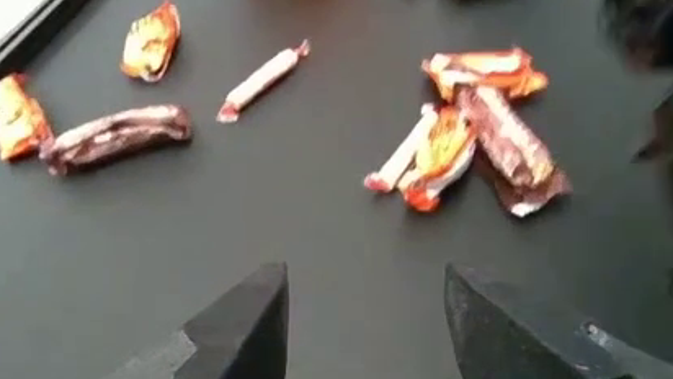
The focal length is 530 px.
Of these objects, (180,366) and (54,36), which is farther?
(54,36)

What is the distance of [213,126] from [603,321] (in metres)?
0.268

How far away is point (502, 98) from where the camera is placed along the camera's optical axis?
1.107ft

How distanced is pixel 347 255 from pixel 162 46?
9.13 inches

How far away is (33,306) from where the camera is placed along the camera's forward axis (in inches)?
11.37

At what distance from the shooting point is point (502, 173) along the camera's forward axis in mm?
314

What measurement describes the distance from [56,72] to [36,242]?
0.559 ft

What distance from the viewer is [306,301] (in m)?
0.284

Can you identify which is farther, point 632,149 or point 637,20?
point 632,149

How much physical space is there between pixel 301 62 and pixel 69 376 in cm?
26.7

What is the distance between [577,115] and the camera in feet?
1.182

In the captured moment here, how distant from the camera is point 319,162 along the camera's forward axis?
346mm

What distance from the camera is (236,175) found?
0.342 m

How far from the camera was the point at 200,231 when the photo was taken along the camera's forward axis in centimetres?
31.6

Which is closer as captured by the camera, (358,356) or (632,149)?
(358,356)

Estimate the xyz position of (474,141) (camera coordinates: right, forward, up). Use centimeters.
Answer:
(8.4, 32.7, 2.9)

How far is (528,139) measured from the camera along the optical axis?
12.53 inches

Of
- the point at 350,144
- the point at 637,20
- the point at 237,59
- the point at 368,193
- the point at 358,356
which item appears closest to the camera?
the point at 637,20

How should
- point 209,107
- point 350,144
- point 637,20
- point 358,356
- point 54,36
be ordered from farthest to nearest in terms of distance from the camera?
point 54,36 → point 209,107 → point 350,144 → point 358,356 → point 637,20

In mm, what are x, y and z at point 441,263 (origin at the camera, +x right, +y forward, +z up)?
(58, 294, -41)

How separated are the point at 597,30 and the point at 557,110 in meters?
0.100

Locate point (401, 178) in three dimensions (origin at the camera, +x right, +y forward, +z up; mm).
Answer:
(39, 330, 6)

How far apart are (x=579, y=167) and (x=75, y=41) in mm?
407
